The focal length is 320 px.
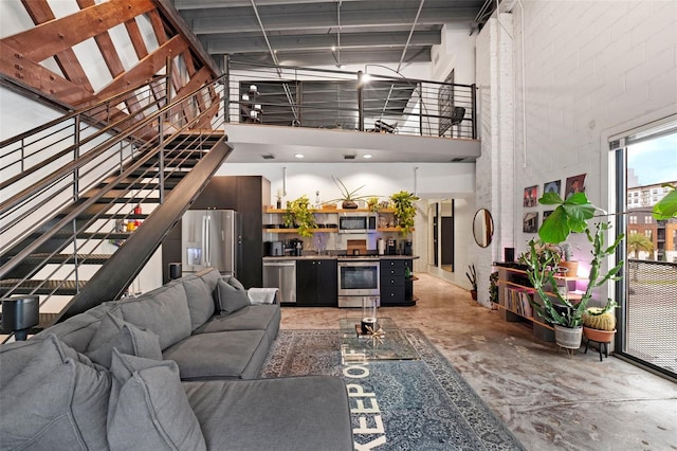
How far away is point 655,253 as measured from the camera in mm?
3170

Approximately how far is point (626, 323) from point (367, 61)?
7.07 m

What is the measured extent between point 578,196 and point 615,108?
1074 millimetres

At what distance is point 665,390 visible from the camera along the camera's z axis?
2.73m

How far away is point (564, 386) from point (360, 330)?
1822mm

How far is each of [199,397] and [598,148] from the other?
4557mm

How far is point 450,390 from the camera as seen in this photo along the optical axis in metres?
2.70

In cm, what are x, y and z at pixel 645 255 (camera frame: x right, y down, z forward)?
(310, 30, 327)

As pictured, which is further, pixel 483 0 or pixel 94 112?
pixel 483 0

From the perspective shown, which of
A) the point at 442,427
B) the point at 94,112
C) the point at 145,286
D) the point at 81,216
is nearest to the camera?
the point at 442,427

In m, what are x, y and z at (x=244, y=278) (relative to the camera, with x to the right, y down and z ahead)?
(-1.71, 0.98, 5.93)

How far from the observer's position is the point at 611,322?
3.38 metres

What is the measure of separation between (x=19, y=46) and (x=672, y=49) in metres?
5.99

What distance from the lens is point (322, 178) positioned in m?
6.55

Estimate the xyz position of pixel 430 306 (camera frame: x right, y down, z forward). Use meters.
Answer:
(1.65, 1.46, 5.84)

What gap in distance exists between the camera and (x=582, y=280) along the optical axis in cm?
380

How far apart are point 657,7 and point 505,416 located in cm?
384

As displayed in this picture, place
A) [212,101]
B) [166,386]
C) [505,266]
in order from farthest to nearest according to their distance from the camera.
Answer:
[212,101]
[505,266]
[166,386]

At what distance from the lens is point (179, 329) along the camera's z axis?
265 cm

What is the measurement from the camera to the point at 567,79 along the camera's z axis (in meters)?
4.14

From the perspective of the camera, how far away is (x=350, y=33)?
695 cm

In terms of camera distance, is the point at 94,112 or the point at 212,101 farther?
the point at 212,101

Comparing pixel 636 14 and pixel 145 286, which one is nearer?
pixel 636 14
